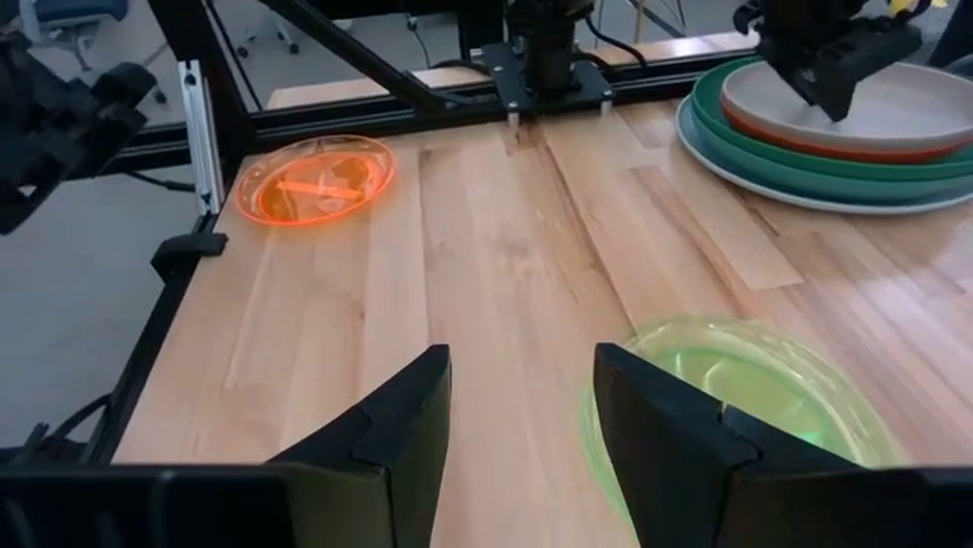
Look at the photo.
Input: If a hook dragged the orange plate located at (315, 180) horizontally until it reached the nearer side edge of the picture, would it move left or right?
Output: Left
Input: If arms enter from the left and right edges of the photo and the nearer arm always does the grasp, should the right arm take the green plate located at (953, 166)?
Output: Yes
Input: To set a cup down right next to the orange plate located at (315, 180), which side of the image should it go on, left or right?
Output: Left
